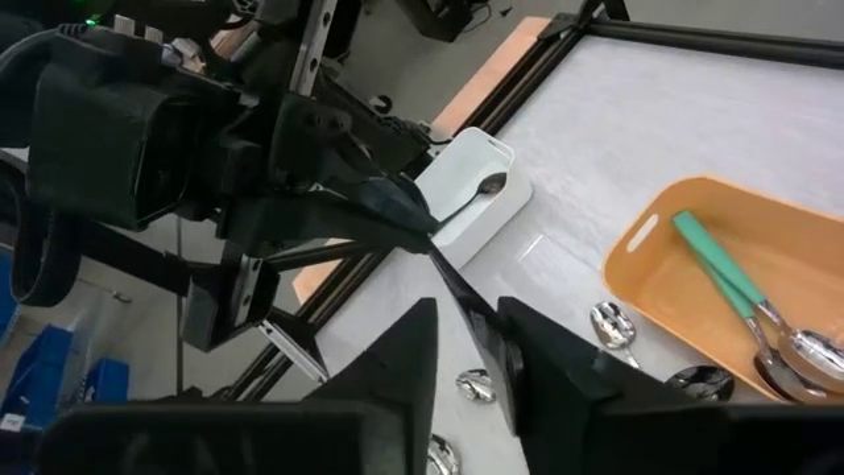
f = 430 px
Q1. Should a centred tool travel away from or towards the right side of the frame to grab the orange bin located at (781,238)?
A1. towards

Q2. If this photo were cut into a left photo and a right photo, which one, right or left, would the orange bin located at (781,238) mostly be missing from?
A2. left

